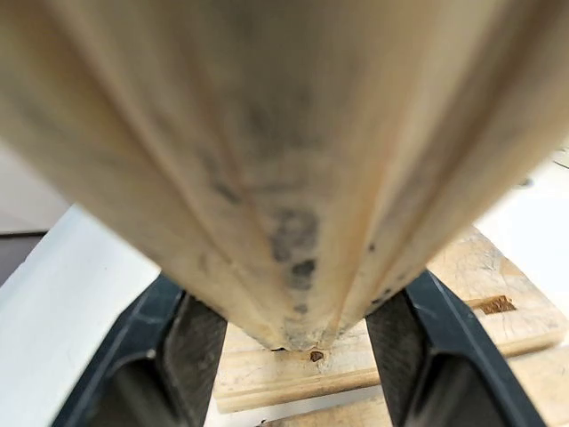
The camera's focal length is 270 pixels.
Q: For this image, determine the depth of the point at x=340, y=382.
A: 0.128 m
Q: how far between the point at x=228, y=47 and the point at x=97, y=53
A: 0.017 m
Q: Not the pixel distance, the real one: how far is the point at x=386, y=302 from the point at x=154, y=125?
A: 0.065 m
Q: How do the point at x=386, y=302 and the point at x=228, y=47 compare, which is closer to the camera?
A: The point at x=228, y=47
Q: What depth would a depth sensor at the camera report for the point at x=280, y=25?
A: 0.032 m
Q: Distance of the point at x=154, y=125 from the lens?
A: 0.039 m
